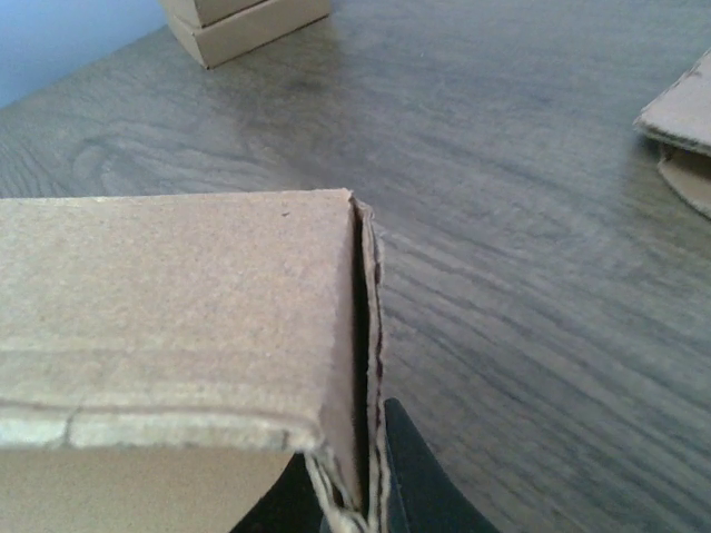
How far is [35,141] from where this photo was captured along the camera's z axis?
0.384m

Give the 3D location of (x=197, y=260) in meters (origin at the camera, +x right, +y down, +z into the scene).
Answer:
(-0.022, -0.001, 0.060)

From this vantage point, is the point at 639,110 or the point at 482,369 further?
the point at 639,110

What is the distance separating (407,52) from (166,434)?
343 millimetres

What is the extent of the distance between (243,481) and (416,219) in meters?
0.133

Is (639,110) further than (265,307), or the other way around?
(639,110)

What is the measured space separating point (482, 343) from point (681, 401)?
0.059m

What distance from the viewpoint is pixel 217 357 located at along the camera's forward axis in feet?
0.155

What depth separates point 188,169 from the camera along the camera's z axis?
0.286m

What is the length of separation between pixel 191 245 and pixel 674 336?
0.152 m

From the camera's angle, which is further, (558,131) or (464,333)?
(558,131)

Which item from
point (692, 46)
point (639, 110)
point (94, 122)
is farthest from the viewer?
point (94, 122)

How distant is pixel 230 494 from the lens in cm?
11.5

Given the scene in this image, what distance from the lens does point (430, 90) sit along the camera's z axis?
0.283 m

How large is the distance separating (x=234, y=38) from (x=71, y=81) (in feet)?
0.738

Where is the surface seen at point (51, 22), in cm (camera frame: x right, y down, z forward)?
(-36.5, -29.3, 51.6)

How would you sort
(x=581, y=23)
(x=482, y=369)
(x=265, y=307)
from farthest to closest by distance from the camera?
(x=581, y=23) → (x=482, y=369) → (x=265, y=307)

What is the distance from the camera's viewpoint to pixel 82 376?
0.046 m

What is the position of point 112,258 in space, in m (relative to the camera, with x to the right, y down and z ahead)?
(-0.035, -0.001, 0.062)

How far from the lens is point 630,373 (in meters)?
0.136

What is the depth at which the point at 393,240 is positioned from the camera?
0.199 meters

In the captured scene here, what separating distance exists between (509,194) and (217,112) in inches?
9.39

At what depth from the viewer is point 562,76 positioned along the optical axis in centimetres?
25.9
